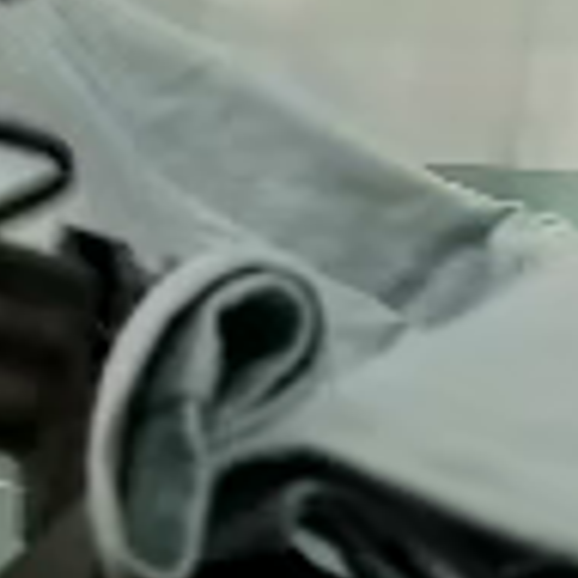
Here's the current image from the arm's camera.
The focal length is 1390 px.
At what distance from the camera does the spot at (x=3, y=76) appear in centimeters? Tell me briefly. Relative to the camera, the spot at (x=3, y=76) sits at a depth of 53.2cm.
At what distance from the camera does the spot at (x=94, y=27) appear in centimeters? Tell me briefly. Relative to the camera, the spot at (x=94, y=27) sits at a depth of 51.9cm.
At what distance from the camera does the spot at (x=574, y=173) appear in centimeters? Tell me briefly. Relative to the camera, the spot at (x=574, y=173) sits at a depth of 45.1cm.
